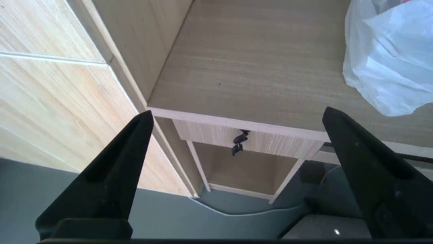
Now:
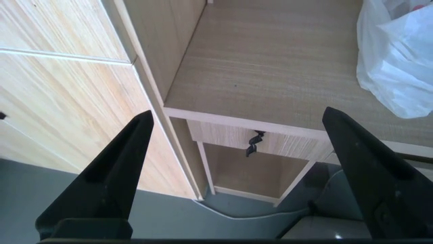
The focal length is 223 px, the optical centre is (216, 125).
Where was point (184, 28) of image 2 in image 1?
[168, 26]
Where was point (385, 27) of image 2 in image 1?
[371, 22]
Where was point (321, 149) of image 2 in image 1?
[308, 147]
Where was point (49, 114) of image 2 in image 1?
[35, 115]
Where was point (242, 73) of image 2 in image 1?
[227, 71]
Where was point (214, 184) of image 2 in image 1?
[209, 182]
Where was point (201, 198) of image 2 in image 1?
[196, 196]
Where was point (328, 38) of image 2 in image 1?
[316, 34]
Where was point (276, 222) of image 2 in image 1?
[271, 219]
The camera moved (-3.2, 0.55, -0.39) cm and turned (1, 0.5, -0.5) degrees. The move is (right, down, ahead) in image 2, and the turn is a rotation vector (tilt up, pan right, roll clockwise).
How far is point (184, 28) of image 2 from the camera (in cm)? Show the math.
In image 1: (168, 26)
Lens distortion: small
With the camera's turn undone = (168, 26) rotated by (-1, -0.5, 0.5) degrees = (167, 30)
Shift in x = 167 - 184 = -17 px
Pixels from centre = 167 - 216 = -49 px
Depth = (focal length × move right - pixels from centre × move ahead) / shift = (223 × (-3.2) - (-49) × (-0.39)) / (-17) = (-713.6 - 19.11) / (-17) = -732.71 / (-17) = 43.1 cm
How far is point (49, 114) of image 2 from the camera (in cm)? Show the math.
In image 1: (35, 115)
Lens distortion: small
With the camera's turn undone = (35, 115) rotated by (-1, -0.5, 0.5) degrees = (32, 117)
Shift in x = 32 - 49 = -17 px
Pixels from centre = 32 - 216 = -184 px
Depth = (focal length × move right - pixels from centre × move ahead) / shift = (223 × (-3.2) - (-184) × (-0.39)) / (-17) = (-713.6 - 71.76) / (-17) = -785.36 / (-17) = 46.2 cm
